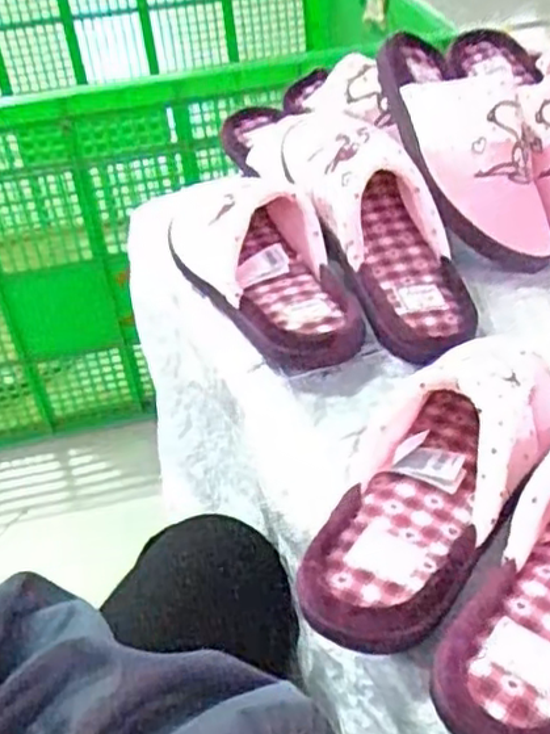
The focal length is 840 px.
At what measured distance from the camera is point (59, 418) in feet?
4.255

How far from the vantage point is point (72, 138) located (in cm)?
103.8

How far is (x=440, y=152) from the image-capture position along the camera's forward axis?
25.13 inches

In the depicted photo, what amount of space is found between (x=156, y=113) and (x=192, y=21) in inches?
35.25

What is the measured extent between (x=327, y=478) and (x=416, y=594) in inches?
4.86

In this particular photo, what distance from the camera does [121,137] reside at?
1.058 m

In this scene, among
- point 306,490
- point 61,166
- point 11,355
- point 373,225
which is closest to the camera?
point 306,490

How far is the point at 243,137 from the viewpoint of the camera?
0.809 metres

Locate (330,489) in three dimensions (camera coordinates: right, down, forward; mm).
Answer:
(33, 74, 503)

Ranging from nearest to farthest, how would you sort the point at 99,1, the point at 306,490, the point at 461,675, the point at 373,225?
1. the point at 461,675
2. the point at 306,490
3. the point at 373,225
4. the point at 99,1

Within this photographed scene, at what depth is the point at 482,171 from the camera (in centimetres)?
63.0

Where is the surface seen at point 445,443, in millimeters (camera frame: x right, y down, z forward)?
(98, 44, 477)

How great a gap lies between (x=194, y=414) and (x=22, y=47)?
41.96 inches

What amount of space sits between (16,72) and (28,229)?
60.1 cm

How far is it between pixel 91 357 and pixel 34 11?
629 mm

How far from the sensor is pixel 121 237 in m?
1.179

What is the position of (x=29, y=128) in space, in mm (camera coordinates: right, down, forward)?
(-290, -284, 1011)

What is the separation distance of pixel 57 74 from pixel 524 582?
4.761 ft

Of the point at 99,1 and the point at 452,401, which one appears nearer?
the point at 452,401

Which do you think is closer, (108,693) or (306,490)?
(108,693)

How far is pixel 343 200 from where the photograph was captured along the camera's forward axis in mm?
593

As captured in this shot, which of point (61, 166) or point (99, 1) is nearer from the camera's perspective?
point (61, 166)

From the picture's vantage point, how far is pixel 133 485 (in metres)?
1.250
